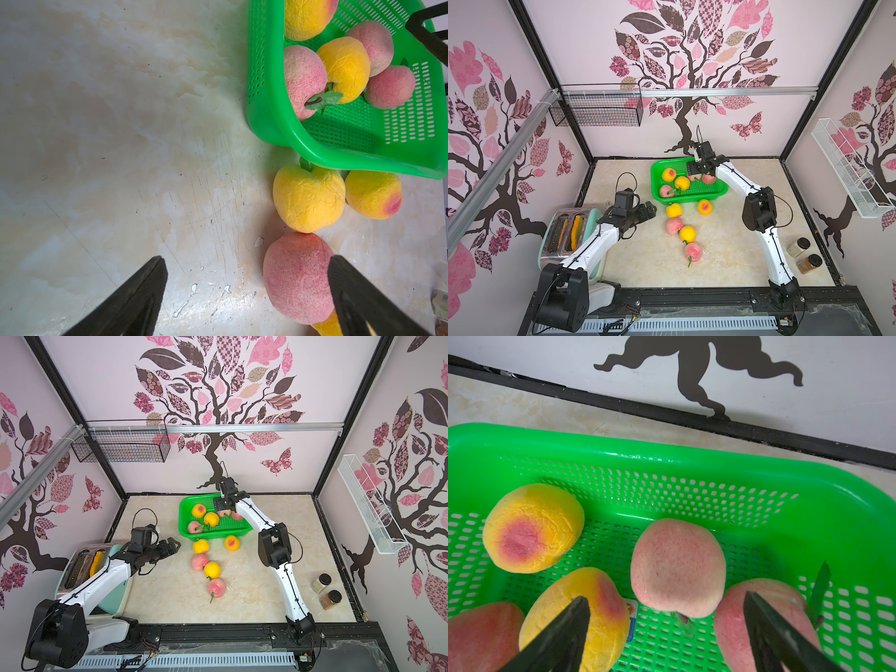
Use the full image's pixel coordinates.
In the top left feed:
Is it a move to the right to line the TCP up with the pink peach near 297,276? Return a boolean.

True

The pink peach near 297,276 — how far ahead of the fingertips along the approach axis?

~44 millimetres

